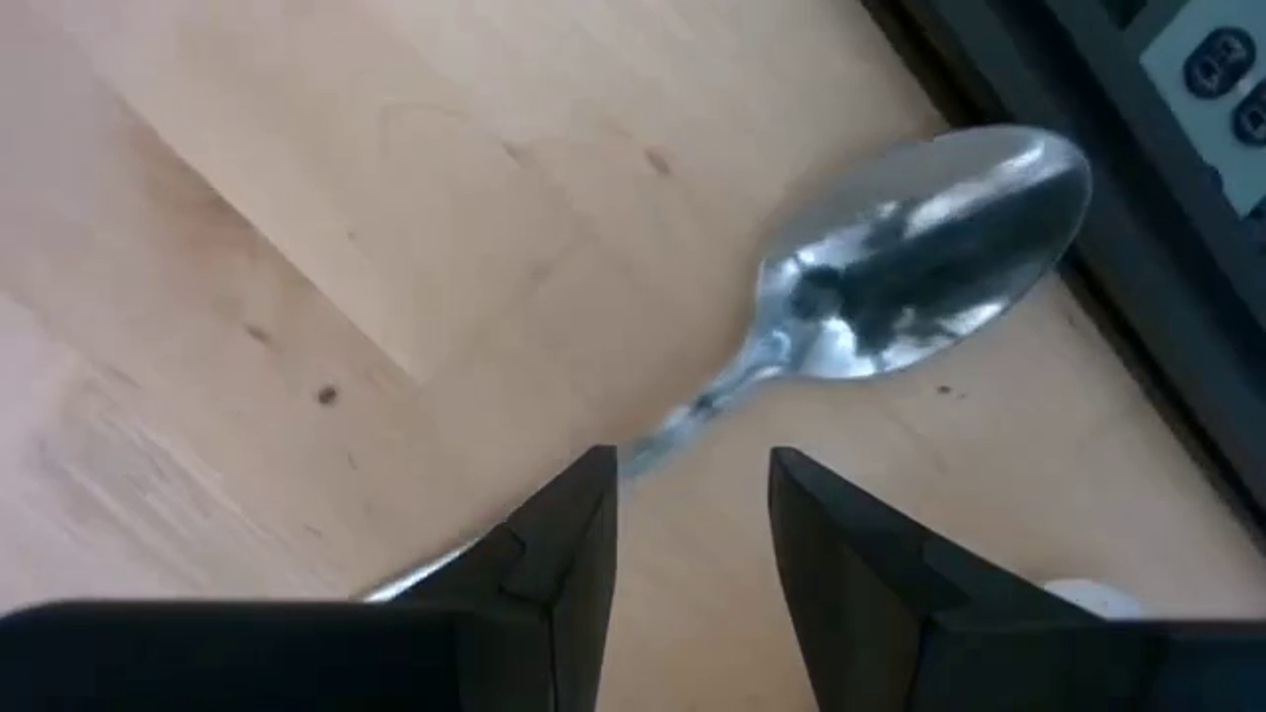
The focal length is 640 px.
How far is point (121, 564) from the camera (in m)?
0.14
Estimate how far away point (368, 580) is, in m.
0.14
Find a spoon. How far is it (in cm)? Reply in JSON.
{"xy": [901, 267], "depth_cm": 10.2}
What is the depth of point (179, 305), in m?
0.12
